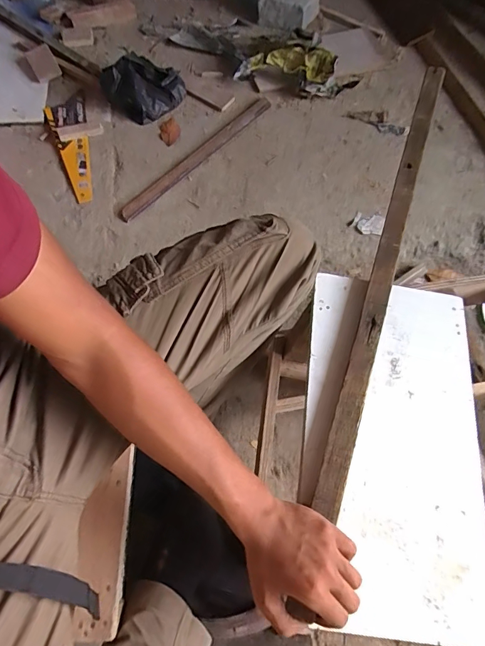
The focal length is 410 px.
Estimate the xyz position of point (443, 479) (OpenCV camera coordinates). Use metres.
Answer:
(0.244, 0.191, 0.498)

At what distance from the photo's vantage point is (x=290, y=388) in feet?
2.603

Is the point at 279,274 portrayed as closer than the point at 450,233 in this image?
Yes

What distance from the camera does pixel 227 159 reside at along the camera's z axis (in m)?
0.979

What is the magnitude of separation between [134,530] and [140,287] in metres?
0.373

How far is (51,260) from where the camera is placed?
307 millimetres

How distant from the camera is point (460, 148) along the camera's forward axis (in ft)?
3.472

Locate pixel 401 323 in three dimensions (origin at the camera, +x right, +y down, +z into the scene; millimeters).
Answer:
(224, 0, 578)

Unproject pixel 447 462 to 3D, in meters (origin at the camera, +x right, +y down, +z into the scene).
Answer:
(0.253, 0.172, 0.507)

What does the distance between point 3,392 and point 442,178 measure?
3.489 feet

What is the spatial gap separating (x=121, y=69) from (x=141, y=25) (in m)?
0.326

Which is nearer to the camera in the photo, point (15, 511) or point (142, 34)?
point (15, 511)

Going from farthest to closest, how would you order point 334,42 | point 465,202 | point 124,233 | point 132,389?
point 334,42
point 465,202
point 124,233
point 132,389

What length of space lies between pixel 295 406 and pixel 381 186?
0.597 meters

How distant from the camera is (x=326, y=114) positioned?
1.090 meters

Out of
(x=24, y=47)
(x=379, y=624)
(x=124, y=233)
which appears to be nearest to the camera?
(x=379, y=624)

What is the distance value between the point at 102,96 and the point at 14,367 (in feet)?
2.911

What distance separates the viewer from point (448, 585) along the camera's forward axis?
0.449 m

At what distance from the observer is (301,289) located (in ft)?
1.734

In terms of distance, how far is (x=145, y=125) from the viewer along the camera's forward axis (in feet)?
3.316

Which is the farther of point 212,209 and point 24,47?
point 24,47

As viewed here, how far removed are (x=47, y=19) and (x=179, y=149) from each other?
626mm

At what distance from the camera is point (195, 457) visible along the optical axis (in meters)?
0.393
